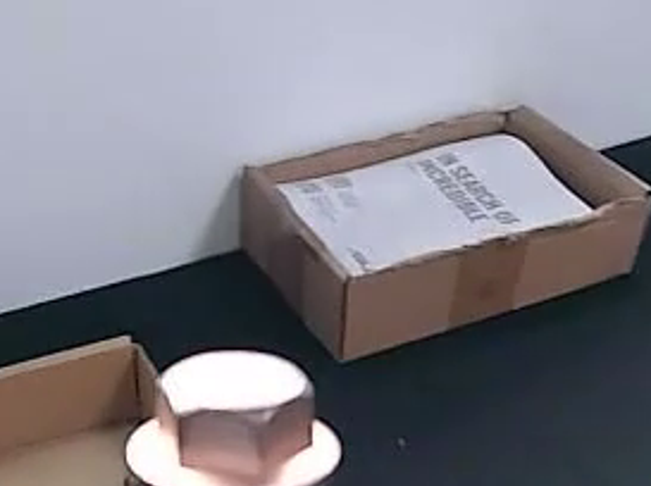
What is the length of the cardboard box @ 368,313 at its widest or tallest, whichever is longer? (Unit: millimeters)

Somewhere around 200 mm.

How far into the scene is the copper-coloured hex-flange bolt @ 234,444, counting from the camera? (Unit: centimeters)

11.4 cm or so.

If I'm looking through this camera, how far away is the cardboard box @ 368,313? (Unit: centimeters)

Looks like 50.4 cm.

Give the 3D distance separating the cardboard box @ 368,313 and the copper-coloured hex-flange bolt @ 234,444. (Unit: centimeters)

Around 39.2 cm, point to point.

